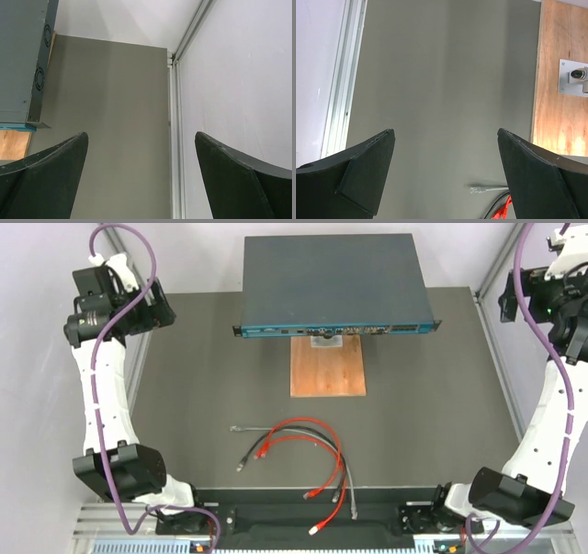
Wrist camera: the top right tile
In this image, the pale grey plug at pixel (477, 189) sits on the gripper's right.
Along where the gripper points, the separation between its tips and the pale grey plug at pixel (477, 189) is 6.0 cm.
